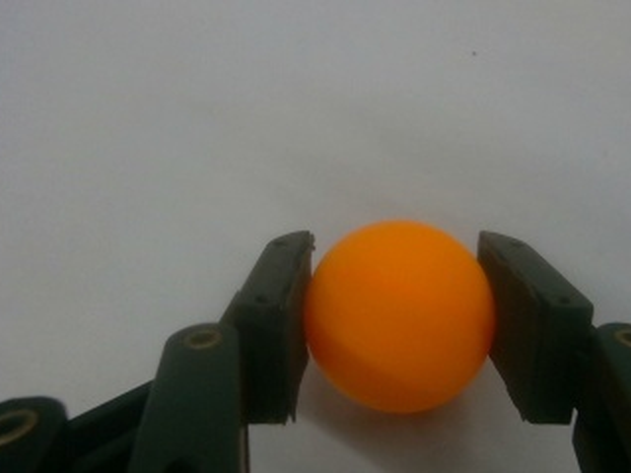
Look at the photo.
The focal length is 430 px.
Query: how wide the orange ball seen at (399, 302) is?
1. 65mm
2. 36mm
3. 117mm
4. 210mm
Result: 2
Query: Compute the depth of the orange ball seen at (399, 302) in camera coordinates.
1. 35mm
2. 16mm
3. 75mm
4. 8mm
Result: 3
